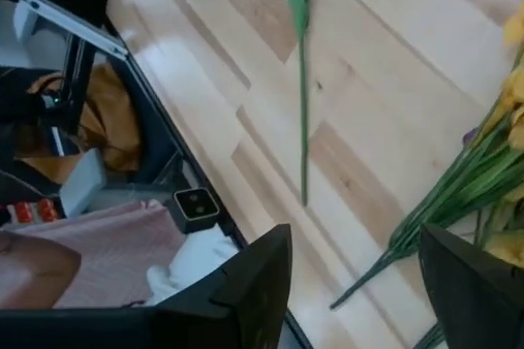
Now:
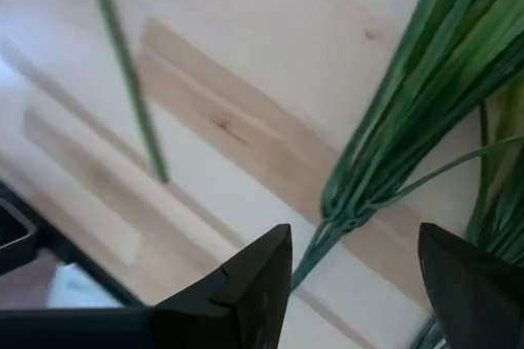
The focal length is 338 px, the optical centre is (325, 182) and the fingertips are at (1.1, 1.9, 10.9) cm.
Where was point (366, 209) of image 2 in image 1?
[411, 248]
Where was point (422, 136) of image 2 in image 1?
[444, 220]
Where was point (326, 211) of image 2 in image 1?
[391, 243]
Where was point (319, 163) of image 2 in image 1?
[394, 218]
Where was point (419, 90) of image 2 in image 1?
[445, 199]
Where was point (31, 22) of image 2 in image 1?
[260, 104]
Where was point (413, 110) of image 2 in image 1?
[442, 208]
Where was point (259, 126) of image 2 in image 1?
[366, 190]
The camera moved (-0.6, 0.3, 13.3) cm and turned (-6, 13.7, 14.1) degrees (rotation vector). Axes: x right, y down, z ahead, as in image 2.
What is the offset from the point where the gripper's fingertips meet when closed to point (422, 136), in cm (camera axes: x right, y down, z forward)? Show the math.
In image 1: (444, 220)
Lens distortion: small
With the camera's turn undone = (444, 220) rotated by (6, -13.7, -14.1) degrees = (360, 165)
Disparity in x = 360 - 422 = -62 px
Pixels from centre = 360 - 325 = 35 px
Depth = (focal length · move right - pixels from centre · move ahead) / disparity = (338 · (-0.6) - 35 · 13.3) / (-62) = (-202.8 - 465.5) / (-62) = -668.3 / (-62) = 10.8 cm
Right of the camera = (x - centre x) · depth / focal length = (422 - 325) · 10.8 / 338 = 3.1 cm
Down from the camera = (y - centre y) · depth / focal length = (136 - 182) · 10.8 / 338 = -1.5 cm
From the fingertips = (right, down, depth) - fingertips = (3.1, -1.5, 10.8) - (1.1, 1.9, 10.9) = (2.0, -3.4, -0.1) cm
Between the fingers? no
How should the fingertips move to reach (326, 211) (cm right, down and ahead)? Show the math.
In image 1: (391, 243)
Lens distortion: small, but there's too little parallax to triangulate reliably
Estimated depth ≈ 15.1 cm
Right of the camera = (x - centre x) · depth / focal length = (326 - 325) · 15.1 / 338 = 0.0 cm
Down from the camera = (y - centre y) · depth / focal length = (211 - 182) · 15.1 / 338 = 1.3 cm
From the fingertips = (right, down, depth) - fingertips = (0.0, 1.3, 15.1) - (1.1, 1.9, 10.9) = (-1.1, -0.6, 4.2) cm
Between the fingers? no
